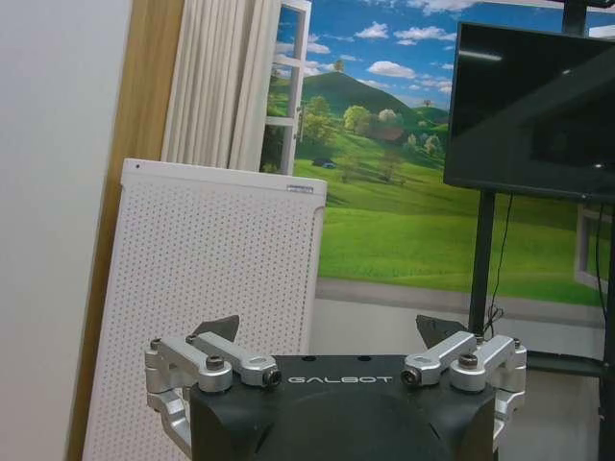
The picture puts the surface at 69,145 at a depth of 3 feet.
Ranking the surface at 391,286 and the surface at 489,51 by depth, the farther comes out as the surface at 391,286.
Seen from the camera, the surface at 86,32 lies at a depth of 3 feet.
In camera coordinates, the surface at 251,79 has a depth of 5 feet.
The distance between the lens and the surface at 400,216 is 5 feet.
